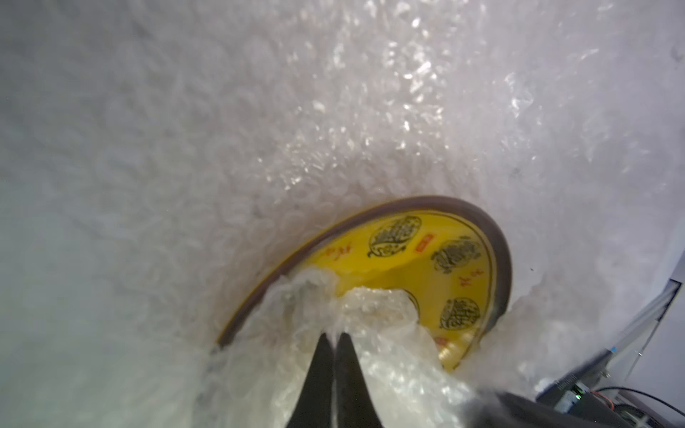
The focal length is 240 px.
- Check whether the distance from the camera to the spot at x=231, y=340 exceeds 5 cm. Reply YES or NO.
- YES
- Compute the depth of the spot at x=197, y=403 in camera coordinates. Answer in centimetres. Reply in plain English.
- 9.8 cm.
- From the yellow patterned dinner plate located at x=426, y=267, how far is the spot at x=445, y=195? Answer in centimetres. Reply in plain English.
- The distance is about 3.5 cm.
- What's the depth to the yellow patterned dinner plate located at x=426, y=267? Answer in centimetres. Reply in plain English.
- Estimated at 12.2 cm.
